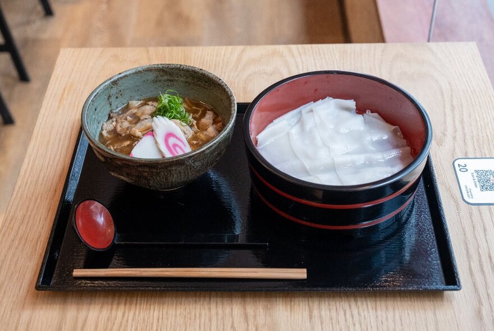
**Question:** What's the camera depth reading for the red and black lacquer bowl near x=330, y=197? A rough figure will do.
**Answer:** It's roughly 719 mm from the lens.

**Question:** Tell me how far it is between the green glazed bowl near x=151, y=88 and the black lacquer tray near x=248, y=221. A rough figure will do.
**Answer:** The distance is about 209 mm.

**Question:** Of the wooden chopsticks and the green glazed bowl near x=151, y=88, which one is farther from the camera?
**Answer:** The green glazed bowl is more distant.

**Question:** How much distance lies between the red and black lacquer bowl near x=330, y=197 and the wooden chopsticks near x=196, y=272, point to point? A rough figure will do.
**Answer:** roughly 155 mm

